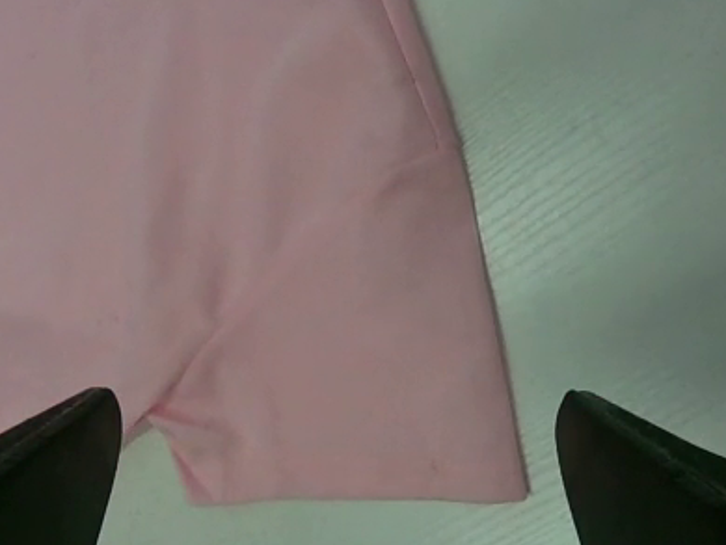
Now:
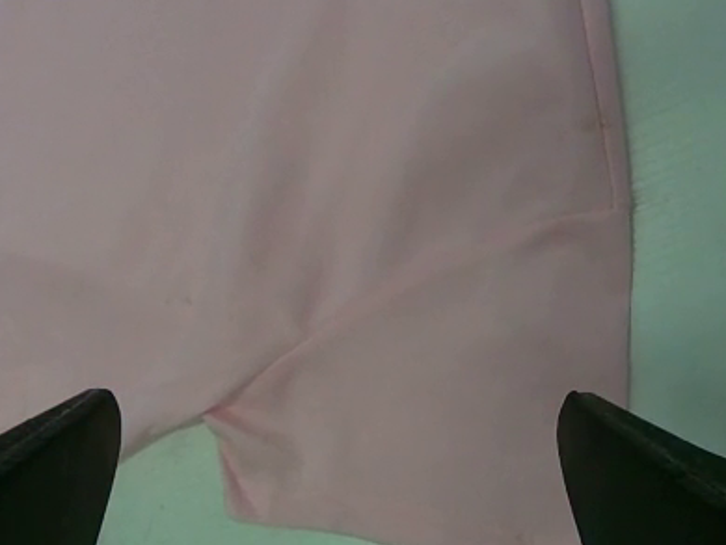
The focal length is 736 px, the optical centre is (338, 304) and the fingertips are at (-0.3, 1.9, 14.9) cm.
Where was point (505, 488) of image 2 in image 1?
[412, 422]
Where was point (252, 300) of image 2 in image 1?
[167, 304]
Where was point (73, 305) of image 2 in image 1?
[26, 345]
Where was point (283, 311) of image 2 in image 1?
[195, 308]
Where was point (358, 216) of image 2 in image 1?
[238, 208]
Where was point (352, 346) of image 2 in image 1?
[258, 325]
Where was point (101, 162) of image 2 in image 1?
[23, 213]
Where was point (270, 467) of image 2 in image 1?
[215, 451]
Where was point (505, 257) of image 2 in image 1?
[363, 214]
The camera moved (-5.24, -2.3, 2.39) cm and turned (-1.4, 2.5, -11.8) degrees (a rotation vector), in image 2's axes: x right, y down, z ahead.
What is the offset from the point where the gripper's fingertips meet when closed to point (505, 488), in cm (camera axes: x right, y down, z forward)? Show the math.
Match in image 1: (412, 422)
Lens distortion: small
With the camera's turn undone = (412, 422) rotated by (1.4, -2.5, 11.8) degrees = (356, 413)
Disparity in x = 356 - 505 = -149 px
Pixels from centre = 356 - 338 = 18 px
Depth = (focal length * move right - pixels from centre * move ahead) / disparity = (736 * (-5.24) - 18 * 2.39) / (-149) = (-3856.64 - 43.02) / (-149) = -3899.66 / (-149) = 26.2 cm
Right of the camera = (x - centre x) * depth / focal length = (505 - 338) * 26.2 / 736 = 5.9 cm
Down from the camera = (y - centre y) * depth / focal length = (488 - 304) * 26.2 / 736 = 6.5 cm
Offset = (right, down, depth) - fingertips = (5.9, 6.5, 26.2) - (-0.3, 1.9, 14.9) = (6.2, 4.6, 11.3) cm
Between the fingers? no
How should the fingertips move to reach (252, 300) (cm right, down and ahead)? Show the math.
Match in image 1: (167, 304)
Lens distortion: small
With the camera's turn undone = (167, 304) rotated by (1.4, -2.5, 11.8) degrees = (138, 247)
Disparity in x = 138 - 252 = -114 px
Pixels from centre = 138 - 338 = -200 px
Depth = (focal length * move right - pixels from centre * move ahead) / disparity = (736 * (-5.24) - (-200) * 2.39) / (-114) = (-3856.64 - (-478)) / (-114) = -3378.64 / (-114) = 29.6 cm
Right of the camera = (x - centre x) * depth / focal length = (252 - 338) * 29.6 / 736 = -3.5 cm
Down from the camera = (y - centre y) * depth / focal length = (300 - 304) * 29.6 / 736 = -0.2 cm
Offset = (right, down, depth) - fingertips = (-3.5, -0.2, 29.6) - (-0.3, 1.9, 14.9) = (-3.2, -2.1, 14.7) cm
Between the fingers? no
